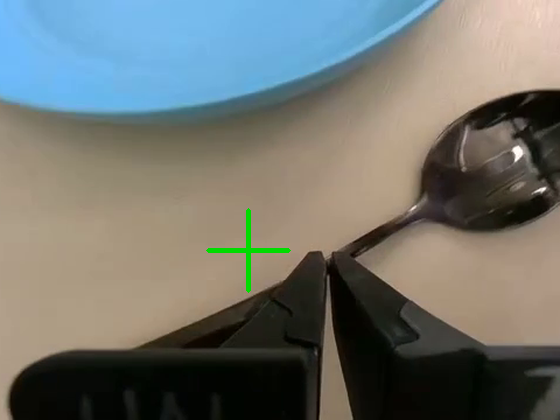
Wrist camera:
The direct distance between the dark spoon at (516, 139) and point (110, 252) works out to 14.3 centimetres.
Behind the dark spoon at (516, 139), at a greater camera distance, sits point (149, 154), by 2.7 centimetres.
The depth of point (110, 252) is 13.6 centimetres.
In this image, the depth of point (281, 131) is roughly 14.1 centimetres.
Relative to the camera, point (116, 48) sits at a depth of 16.3 centimetres.
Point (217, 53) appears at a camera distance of 15.6 centimetres.
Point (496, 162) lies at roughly 12.0 centimetres from the camera.
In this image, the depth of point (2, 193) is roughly 15.4 centimetres.
